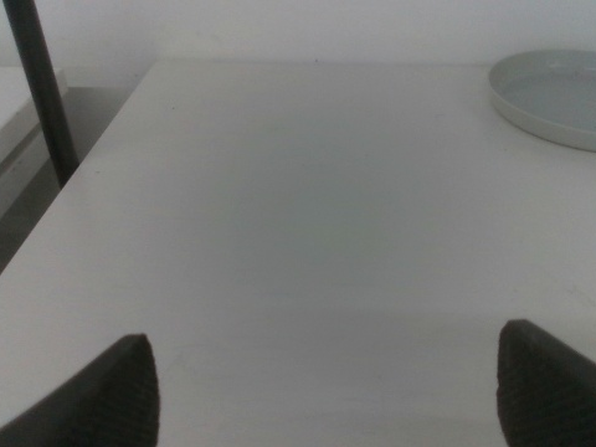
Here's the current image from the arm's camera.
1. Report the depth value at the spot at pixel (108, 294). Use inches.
12.7
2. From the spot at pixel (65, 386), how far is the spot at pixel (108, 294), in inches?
9.4
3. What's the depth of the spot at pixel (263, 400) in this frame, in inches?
10.3
